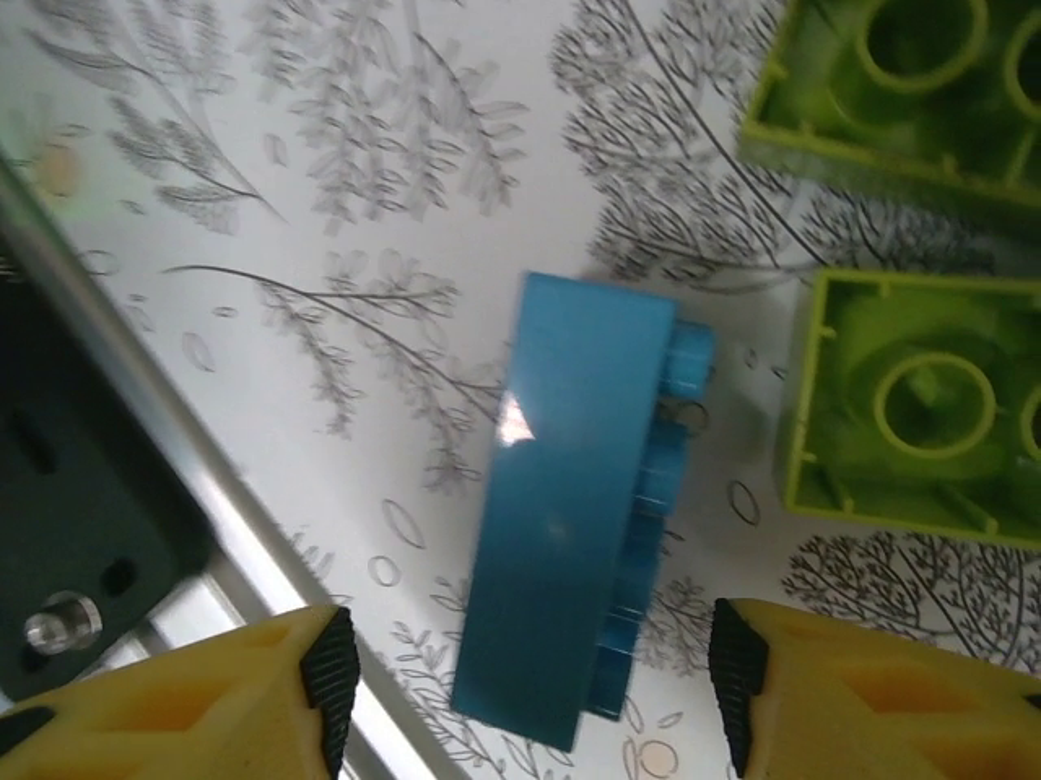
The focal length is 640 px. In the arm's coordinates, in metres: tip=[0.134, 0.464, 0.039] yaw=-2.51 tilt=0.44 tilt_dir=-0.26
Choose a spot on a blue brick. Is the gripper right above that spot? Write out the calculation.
Blue brick: at (570, 520)
Spot straight below the gripper: (533, 631)
Offset right in the picture ≈ 0.007 m
Offset up in the picture ≈ 0.020 m
Picture right, in the arm's axes = (cos(yaw), sin(yaw)) = (cos(-2.51), sin(-2.51)) = (-0.807, -0.590)
Picture up, in the arm's axes = (-sin(yaw), cos(yaw)) = (0.590, -0.807)
Move = offset right × picture right + offset up × picture up = 0.007 × (-0.807, -0.590) + 0.020 × (0.590, -0.807) = (0.006, -0.020) m
Goal = tip + move = (0.134, 0.464) + (0.006, -0.020) = (0.140, 0.444) m
Length of the move = √(0.006² + (-0.020)²) = 0.021 m
Lined up (within 0.02 m)? 0.021 ≥ 0.02, so no
